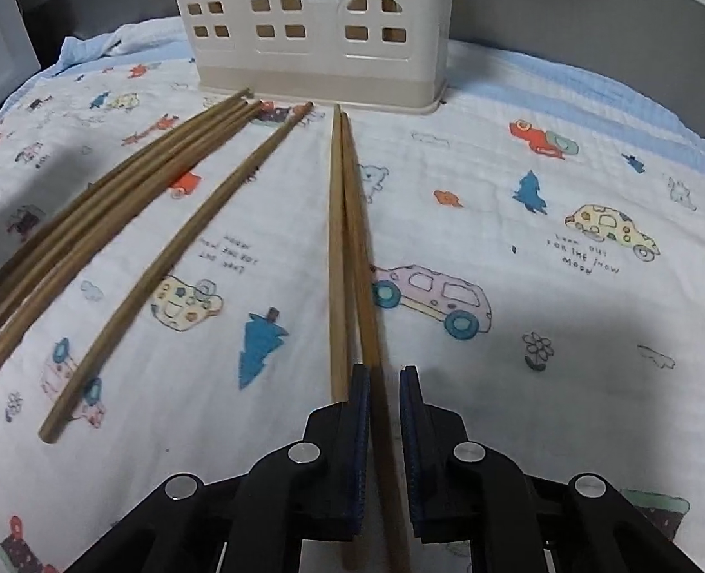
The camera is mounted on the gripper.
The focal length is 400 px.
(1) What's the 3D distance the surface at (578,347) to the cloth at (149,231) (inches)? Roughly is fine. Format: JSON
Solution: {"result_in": 8}
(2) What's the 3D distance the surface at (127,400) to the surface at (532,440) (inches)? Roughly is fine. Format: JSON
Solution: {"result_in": 6}
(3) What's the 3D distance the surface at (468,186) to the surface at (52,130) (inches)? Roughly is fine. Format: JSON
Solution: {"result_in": 15}
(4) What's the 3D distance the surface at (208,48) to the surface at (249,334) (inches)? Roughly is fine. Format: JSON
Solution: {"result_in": 9}
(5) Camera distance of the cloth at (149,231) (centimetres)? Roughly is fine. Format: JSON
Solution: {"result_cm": 19}
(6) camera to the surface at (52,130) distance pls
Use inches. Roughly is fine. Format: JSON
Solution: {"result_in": 11}
